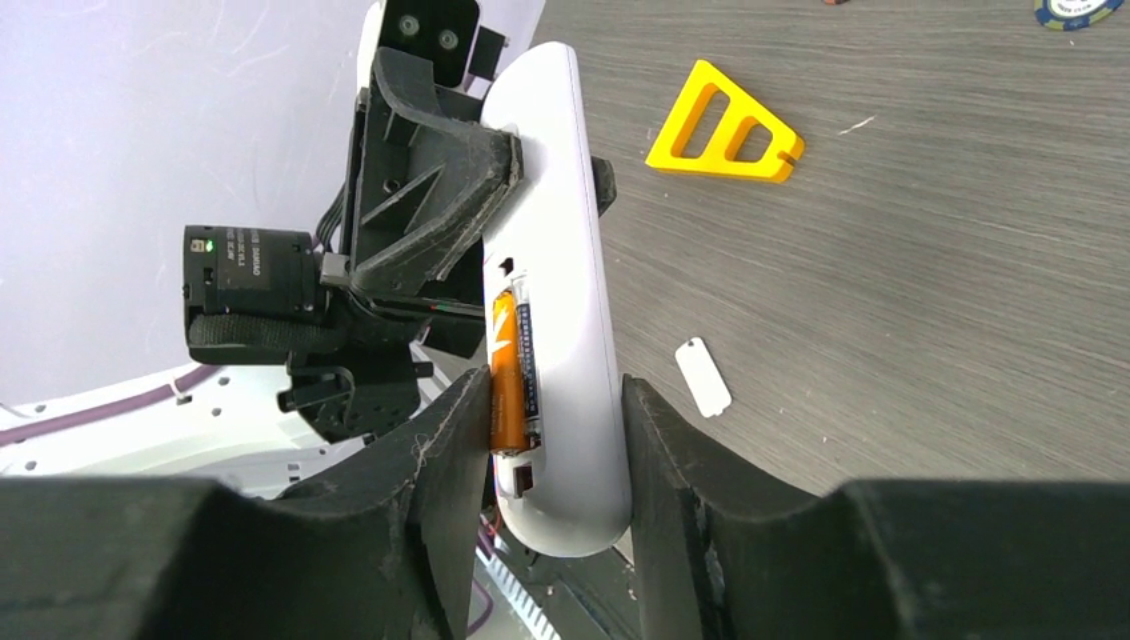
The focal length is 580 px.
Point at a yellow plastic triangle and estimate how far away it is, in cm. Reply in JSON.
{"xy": [746, 114], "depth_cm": 43.7}
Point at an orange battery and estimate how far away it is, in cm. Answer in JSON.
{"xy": [512, 443], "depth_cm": 13.5}
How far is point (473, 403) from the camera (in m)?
0.120
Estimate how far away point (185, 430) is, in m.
0.322
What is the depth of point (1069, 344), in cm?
29.7
